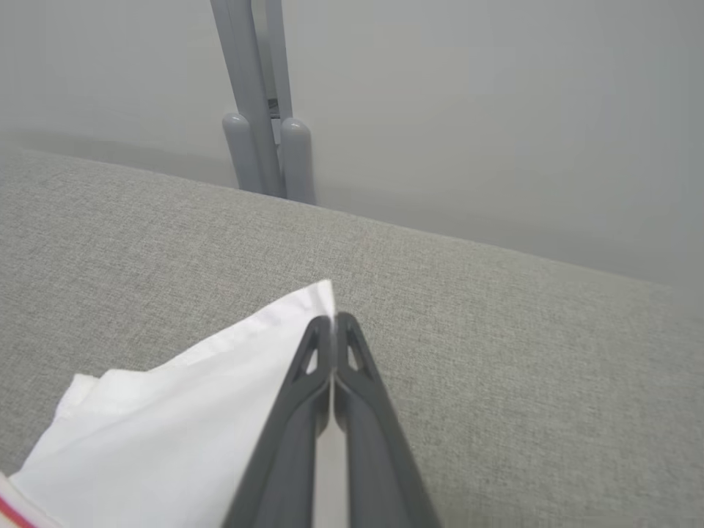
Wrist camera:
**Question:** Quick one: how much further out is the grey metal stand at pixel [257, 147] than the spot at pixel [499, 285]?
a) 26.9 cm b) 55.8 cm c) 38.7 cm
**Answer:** a

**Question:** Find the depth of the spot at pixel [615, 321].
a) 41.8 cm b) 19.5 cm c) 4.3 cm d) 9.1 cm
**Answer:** b

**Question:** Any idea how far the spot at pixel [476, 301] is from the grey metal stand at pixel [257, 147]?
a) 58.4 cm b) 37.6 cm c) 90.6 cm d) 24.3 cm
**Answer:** b

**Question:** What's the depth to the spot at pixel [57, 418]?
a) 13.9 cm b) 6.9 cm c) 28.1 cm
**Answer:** a

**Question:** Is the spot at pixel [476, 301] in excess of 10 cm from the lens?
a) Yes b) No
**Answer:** a

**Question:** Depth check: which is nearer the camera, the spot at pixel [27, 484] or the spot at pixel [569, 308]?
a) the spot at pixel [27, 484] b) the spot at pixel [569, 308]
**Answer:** a

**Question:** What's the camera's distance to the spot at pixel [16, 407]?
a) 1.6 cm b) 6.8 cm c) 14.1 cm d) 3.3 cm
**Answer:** c

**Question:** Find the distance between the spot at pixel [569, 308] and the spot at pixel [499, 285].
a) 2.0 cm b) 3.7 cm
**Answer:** b

